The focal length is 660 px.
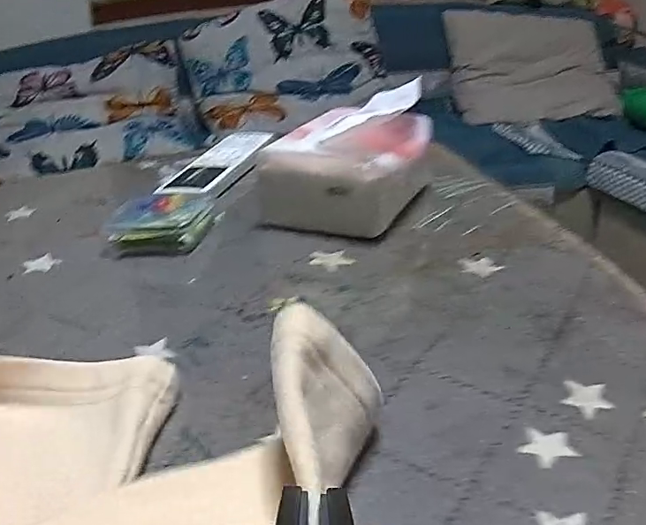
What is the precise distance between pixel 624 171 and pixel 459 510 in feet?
5.127

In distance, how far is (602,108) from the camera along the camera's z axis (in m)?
2.046

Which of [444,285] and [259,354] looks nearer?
[259,354]

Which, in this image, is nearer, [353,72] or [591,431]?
[591,431]

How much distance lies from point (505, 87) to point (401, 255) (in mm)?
1870

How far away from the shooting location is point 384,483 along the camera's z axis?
226 mm

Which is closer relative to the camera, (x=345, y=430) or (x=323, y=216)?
(x=345, y=430)

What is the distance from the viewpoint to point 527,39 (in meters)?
2.119

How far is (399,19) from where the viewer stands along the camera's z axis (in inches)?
83.20

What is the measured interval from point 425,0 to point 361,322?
2218 millimetres

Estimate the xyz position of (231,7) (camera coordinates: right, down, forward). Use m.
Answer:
(-0.329, -0.953, 2.300)

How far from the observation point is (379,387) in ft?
0.832

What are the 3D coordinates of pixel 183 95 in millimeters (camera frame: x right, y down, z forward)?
(-424, -519, 1953)

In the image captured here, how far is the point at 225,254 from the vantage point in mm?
412

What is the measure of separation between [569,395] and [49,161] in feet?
5.447

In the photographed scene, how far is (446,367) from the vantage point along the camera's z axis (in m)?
0.291

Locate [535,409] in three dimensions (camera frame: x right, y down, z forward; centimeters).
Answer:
(8.9, 6.0, 26.0)

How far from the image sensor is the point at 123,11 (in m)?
2.104

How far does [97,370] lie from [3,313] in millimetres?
128

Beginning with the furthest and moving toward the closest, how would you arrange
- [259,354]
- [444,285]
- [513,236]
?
[513,236]
[444,285]
[259,354]

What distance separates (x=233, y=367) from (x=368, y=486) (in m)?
0.098

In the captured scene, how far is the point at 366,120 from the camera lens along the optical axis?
17.52 inches

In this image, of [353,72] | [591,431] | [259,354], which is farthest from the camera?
[353,72]
